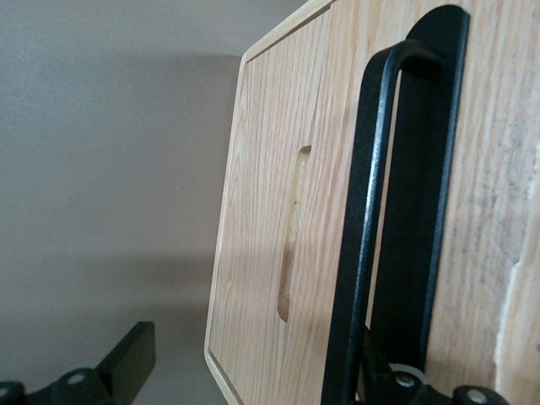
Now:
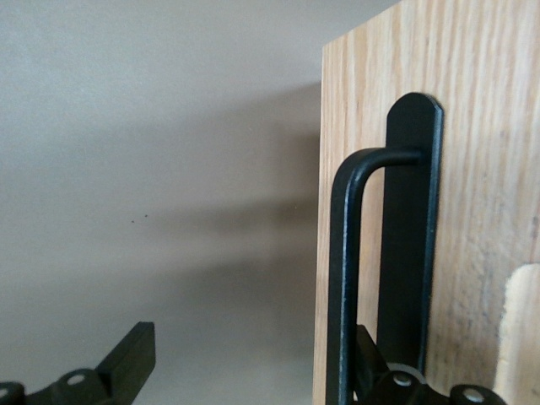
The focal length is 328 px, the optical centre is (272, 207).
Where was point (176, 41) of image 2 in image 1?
out of view
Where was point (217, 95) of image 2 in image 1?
[93, 41]
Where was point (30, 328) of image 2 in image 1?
out of view
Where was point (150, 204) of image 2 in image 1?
out of view
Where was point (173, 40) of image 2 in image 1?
out of view
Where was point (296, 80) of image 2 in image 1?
[195, 48]
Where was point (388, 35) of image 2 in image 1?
out of view
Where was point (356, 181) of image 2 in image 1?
moved
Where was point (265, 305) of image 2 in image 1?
[130, 306]
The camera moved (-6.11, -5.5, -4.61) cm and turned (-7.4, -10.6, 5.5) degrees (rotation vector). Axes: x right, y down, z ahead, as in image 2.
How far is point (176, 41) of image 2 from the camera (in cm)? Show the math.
Match in image 1: out of view, so can't triangulate
Depth ~ 31.4 cm
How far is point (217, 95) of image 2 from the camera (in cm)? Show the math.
Match in image 1: (93, 41)
Lens distortion: small
Corrected for the turn = (93, 41) rotated by (7.4, 10.6, -5.5) degrees = (140, 17)
Disparity in y = 17 - 95 = -78 px
Pixels from centre = 17 - 207 = -190 px
Depth = (focal length * move down - pixels from centre * move ahead) / disparity = (328 * (-5.5) - (-190) * (-4.61)) / (-78) = (-1804 - 875.9) / (-78) = -2679.9 / (-78) = 34.4 cm
